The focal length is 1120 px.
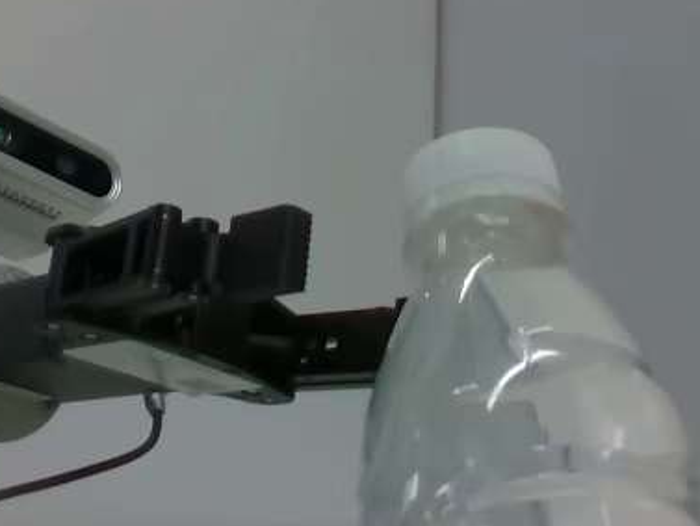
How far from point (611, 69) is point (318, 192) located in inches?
10.01

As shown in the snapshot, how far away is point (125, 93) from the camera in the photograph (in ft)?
2.604

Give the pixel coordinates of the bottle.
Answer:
[543,467]

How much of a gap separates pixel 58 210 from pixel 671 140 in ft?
1.260

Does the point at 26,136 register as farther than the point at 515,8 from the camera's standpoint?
No

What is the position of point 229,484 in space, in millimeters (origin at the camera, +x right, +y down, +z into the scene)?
(-90, 166, 842)

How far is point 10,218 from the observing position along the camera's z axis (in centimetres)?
37.4

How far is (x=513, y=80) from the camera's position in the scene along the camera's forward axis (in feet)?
2.586

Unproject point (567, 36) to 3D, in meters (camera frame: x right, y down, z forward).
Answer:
(0.138, -0.145, 0.729)

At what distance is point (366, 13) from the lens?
860 mm

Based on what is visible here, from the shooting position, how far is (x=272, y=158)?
2.753 ft

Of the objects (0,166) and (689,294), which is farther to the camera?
(689,294)

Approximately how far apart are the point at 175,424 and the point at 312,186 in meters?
0.205

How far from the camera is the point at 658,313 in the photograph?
2.147ft

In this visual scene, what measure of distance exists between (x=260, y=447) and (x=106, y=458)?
0.116m

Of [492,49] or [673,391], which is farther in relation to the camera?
[492,49]

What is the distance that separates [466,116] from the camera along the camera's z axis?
84.5 cm

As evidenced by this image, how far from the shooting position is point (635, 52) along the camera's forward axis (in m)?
0.667
